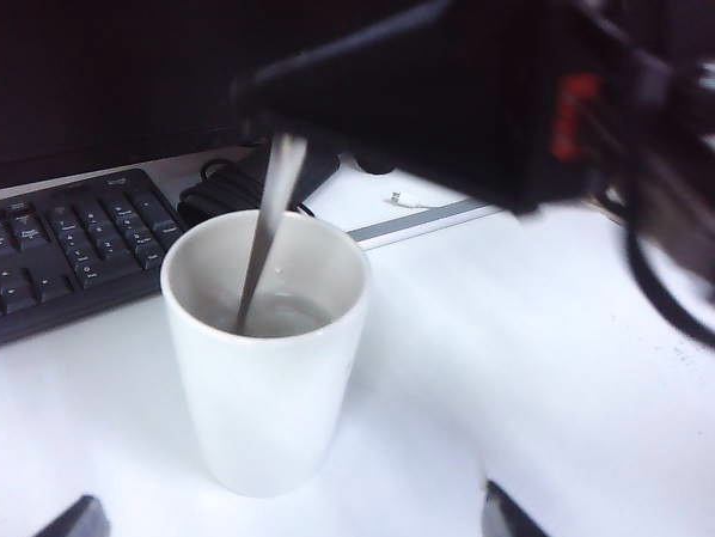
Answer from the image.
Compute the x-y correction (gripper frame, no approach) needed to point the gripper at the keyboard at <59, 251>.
Left: 17.2 cm / down: 6.7 cm.
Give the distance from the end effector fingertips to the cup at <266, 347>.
Approximately 9.1 cm.
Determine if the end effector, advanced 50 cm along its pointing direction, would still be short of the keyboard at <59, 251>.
No.
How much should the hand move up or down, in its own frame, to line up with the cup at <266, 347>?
Down: 2.7 cm.
